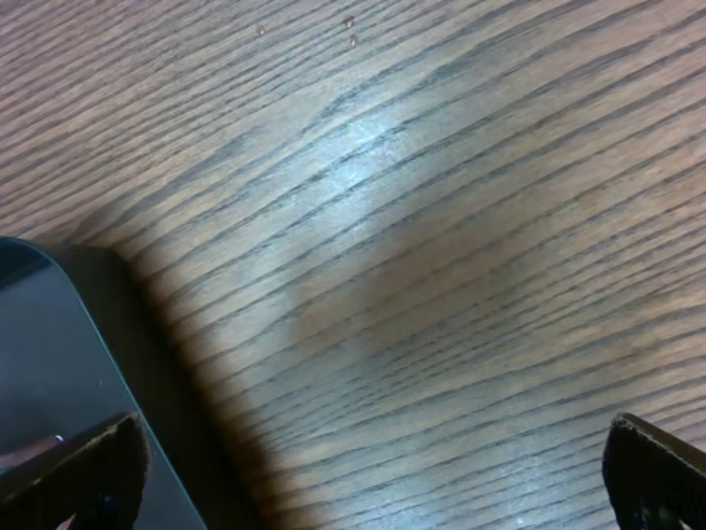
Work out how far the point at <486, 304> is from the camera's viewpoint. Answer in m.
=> The camera is 0.179 meters from the point at <486, 304>.
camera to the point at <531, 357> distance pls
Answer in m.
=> 0.181 meters, roughly.
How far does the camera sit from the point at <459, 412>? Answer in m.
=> The point at <459, 412> sits about 0.187 meters away.
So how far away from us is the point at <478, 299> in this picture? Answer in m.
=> Maybe 0.179 meters.
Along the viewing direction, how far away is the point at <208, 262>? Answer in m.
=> 0.188 meters, roughly.
